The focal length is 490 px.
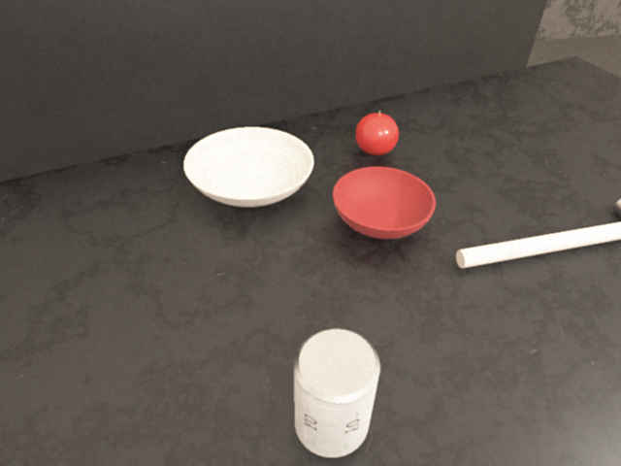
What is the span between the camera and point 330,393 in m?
0.394

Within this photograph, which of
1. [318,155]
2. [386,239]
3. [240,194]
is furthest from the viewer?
[318,155]

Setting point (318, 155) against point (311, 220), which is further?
point (318, 155)

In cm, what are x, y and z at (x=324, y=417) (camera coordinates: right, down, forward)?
(1.2, 15.7, 41.1)

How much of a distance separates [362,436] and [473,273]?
29.0 cm

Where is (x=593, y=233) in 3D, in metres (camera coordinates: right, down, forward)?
(0.410, 0.001, 0.674)

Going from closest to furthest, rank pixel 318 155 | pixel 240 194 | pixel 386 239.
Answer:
pixel 386 239
pixel 240 194
pixel 318 155

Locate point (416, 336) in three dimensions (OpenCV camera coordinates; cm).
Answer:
(12.6, 12.3, 56.9)

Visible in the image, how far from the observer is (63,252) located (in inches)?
26.20

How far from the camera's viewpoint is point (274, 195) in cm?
68.8

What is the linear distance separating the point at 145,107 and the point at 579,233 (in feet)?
2.633

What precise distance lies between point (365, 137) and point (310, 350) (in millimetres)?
484

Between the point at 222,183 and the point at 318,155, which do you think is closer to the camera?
the point at 222,183

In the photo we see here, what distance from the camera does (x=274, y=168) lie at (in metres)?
0.811

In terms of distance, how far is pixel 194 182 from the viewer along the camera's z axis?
0.707 metres

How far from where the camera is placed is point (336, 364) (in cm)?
41.4

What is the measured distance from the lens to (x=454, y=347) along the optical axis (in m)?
0.558

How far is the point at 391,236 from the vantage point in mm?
655

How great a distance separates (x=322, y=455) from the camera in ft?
1.510

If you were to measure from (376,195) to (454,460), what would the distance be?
407 millimetres

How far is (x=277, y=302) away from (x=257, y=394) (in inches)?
4.92

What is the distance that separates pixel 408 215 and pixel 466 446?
0.349 metres
